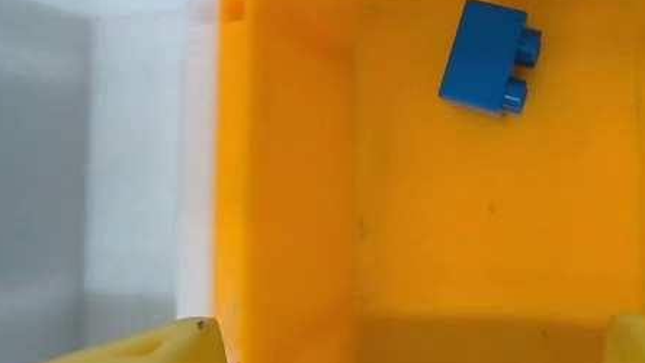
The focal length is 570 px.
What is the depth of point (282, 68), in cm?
15.3
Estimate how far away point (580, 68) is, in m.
0.194
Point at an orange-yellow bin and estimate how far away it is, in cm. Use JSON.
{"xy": [427, 259], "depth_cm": 20.2}
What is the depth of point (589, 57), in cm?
19.4
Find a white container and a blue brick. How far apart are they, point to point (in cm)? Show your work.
White container: pixel (82, 2), depth ~ 22.2 cm
Blue brick: pixel (494, 41), depth ~ 17.1 cm
Gap in the image plane ~ 15.5 cm
Depth gap = 22.2 - 17.1 = 5.1 cm
Distance = sqrt(gap in the image plane**2 + depth gap**2) = sqrt(15.5**2 + 5.1**2) = 16.3 cm
